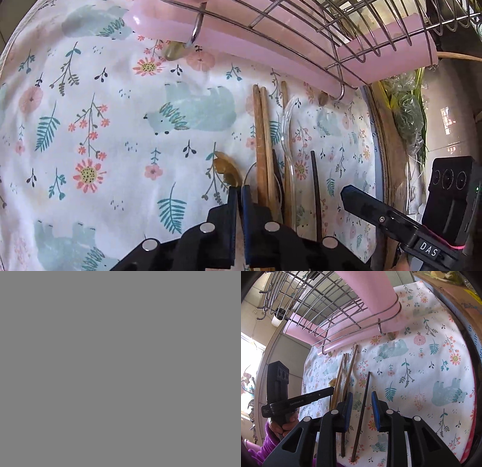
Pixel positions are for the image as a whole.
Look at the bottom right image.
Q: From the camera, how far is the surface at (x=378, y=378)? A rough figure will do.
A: 16 centimeters
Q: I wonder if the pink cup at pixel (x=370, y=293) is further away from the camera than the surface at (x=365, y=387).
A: No
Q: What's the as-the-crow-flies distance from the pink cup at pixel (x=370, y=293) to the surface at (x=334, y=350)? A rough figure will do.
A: 20 centimeters
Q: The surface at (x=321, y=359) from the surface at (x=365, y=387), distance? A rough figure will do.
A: 21 centimeters
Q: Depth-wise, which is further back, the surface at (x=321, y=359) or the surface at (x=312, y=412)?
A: The surface at (x=321, y=359)
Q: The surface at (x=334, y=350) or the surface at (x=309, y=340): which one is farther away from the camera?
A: The surface at (x=334, y=350)
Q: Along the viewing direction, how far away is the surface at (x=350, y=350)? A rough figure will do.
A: 22 centimeters
